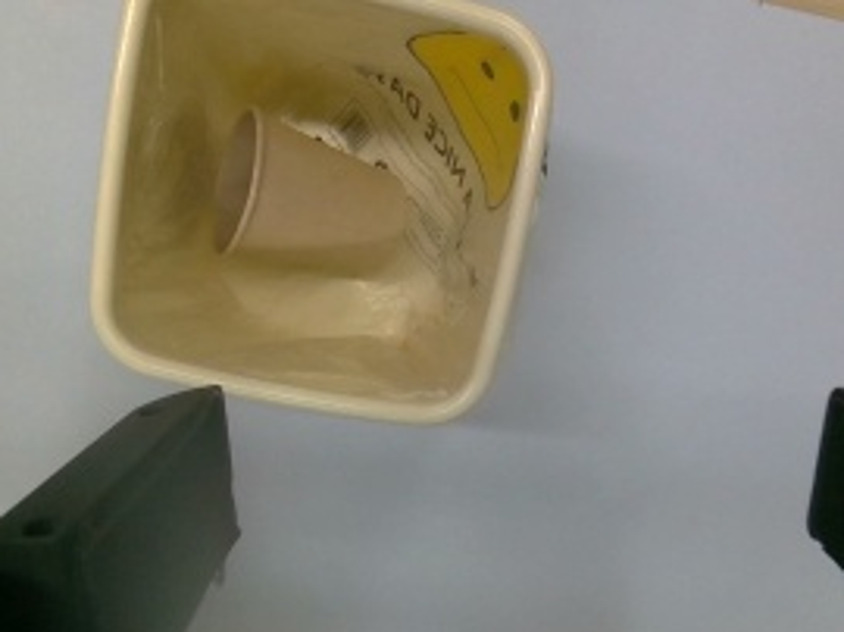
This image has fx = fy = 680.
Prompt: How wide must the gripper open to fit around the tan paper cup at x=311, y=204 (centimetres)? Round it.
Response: 6 cm

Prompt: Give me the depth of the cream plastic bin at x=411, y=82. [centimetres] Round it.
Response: 34 cm

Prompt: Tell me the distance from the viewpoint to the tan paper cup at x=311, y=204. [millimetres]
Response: 352 mm

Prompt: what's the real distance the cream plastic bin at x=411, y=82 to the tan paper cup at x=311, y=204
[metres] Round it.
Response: 0.08 m

